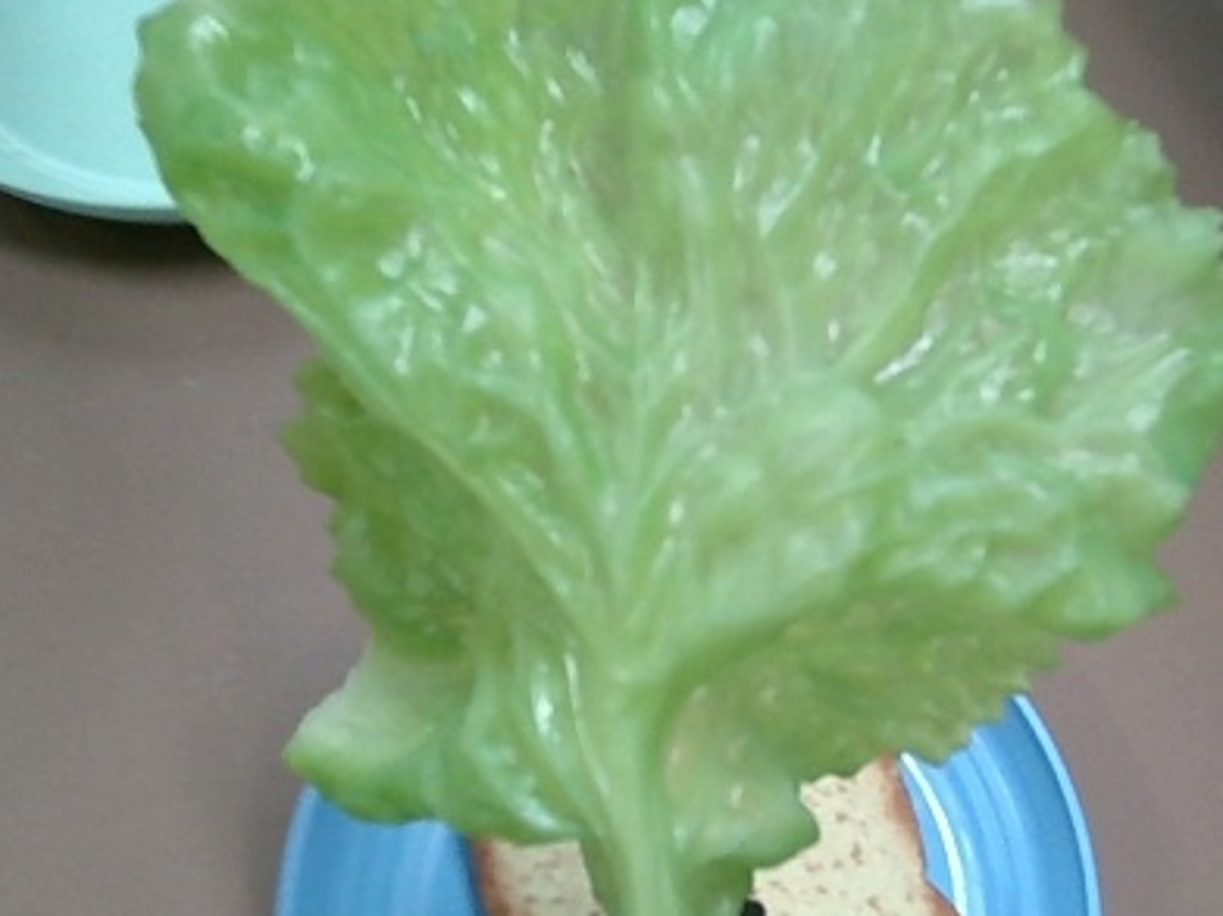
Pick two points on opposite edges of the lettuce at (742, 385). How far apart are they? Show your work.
Actual size ≈ 9.9 cm
Edge pixels: (369, 644), (1128, 119)
Apparent size = sqrt((1128 - 369)^2 + (644 - 119)^2) = 923 px
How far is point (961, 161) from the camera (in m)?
0.119
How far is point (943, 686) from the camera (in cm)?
13.3
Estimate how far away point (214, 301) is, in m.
0.375
